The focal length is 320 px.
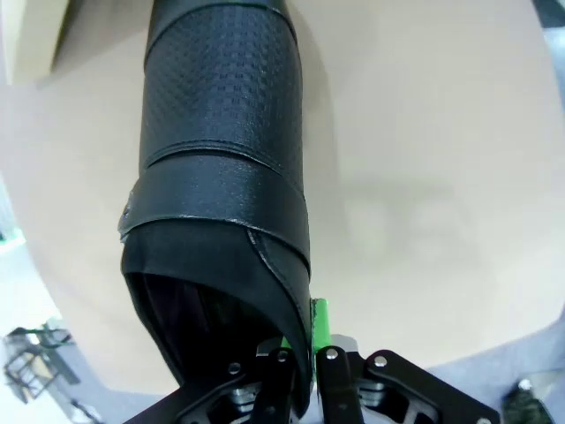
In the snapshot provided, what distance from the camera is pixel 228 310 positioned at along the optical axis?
5.19 inches

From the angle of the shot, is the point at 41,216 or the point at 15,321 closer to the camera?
the point at 41,216

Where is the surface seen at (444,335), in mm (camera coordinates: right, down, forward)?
(152, 106, 258)

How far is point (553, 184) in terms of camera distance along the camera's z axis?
0.648 ft

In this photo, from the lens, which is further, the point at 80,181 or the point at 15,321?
the point at 15,321

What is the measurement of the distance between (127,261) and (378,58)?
203mm

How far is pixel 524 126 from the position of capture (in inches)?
7.50

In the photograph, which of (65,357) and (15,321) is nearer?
(15,321)

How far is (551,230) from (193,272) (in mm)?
290

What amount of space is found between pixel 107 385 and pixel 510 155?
55.6 centimetres

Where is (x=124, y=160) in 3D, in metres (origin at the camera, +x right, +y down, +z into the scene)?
(-0.139, -0.054, 0.258)

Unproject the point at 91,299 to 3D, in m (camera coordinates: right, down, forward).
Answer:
(-0.224, 0.092, 0.324)

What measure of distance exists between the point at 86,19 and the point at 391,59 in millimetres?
274

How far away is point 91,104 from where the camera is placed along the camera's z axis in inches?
9.71

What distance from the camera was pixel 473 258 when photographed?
9.10 inches

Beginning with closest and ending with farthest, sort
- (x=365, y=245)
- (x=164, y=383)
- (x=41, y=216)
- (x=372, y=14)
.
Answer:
(x=372, y=14), (x=365, y=245), (x=41, y=216), (x=164, y=383)

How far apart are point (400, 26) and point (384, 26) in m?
0.012

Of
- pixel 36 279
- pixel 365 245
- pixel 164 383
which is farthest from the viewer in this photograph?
pixel 36 279

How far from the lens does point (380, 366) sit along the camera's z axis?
0.092 m

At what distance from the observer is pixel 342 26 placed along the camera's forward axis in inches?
7.68

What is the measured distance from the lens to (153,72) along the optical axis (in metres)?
0.115

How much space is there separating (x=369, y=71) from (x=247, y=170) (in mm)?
155

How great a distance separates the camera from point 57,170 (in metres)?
0.277
